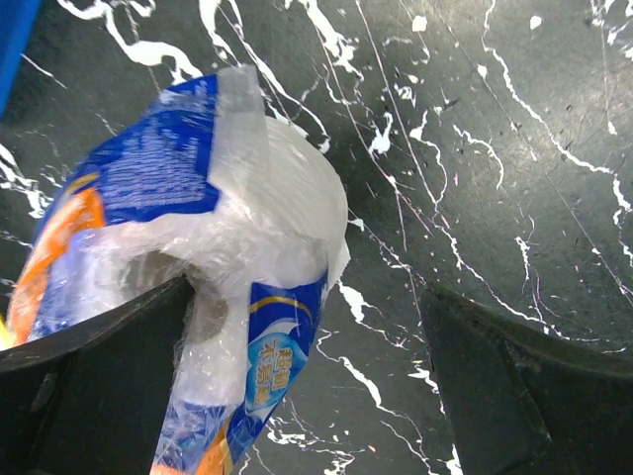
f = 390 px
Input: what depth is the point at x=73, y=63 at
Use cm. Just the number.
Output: 21
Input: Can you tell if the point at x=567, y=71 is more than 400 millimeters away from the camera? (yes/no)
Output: No.
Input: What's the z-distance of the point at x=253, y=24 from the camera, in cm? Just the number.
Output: 19
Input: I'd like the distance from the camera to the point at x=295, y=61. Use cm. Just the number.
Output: 19
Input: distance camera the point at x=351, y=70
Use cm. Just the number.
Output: 19
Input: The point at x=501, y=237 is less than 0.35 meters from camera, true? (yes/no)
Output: Yes.
